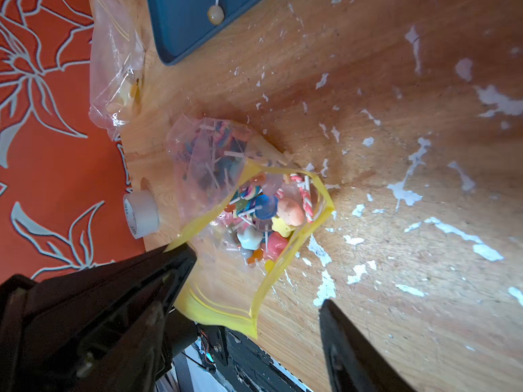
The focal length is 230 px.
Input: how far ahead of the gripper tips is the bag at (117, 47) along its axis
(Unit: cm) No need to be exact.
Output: Counting only the direction the gripper points, the bag at (117, 47) is ahead of the jaw tips by 34 cm.
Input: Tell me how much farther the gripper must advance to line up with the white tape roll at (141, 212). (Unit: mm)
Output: The approach depth from the fingertips to the white tape roll at (141, 212) is about 334 mm.
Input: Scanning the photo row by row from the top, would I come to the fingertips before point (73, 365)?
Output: Yes.
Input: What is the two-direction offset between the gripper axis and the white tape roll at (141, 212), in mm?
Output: The alignment correction needed for the white tape roll at (141, 212) in the end effector's frame is 212 mm to the left and 175 mm down.
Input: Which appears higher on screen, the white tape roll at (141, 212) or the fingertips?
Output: In the picture, the white tape roll at (141, 212) appears higher than the fingertips.
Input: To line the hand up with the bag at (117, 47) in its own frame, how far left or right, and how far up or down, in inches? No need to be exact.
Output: The alignment correction needed for the bag at (117, 47) in the tool frame is 8 in to the left and 4 in up.
